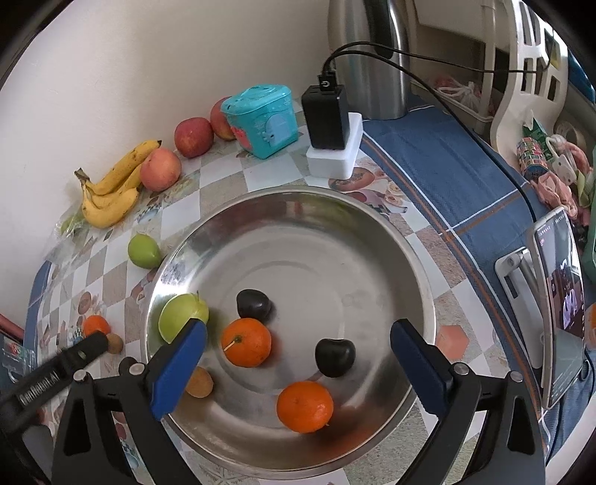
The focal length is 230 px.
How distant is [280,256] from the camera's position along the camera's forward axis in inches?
8.30

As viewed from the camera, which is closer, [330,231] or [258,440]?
[258,440]

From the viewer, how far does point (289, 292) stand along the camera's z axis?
192mm

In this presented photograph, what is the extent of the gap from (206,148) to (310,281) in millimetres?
313

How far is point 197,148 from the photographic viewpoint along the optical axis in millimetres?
334

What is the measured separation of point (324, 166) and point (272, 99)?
10.8 centimetres

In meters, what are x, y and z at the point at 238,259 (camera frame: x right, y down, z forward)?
(-0.057, 0.003, 0.219)

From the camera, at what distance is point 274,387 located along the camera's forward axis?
15.5 centimetres

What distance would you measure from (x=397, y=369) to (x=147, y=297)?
22.0 cm

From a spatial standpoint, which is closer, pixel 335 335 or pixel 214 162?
pixel 335 335

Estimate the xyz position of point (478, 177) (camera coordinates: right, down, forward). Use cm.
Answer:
(22.9, -10.0, 20.7)

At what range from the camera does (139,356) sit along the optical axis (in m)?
0.19

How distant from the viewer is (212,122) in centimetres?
32.3

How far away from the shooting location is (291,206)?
210mm

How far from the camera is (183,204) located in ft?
0.94

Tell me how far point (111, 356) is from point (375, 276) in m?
0.31

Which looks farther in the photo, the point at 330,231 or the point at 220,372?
the point at 330,231
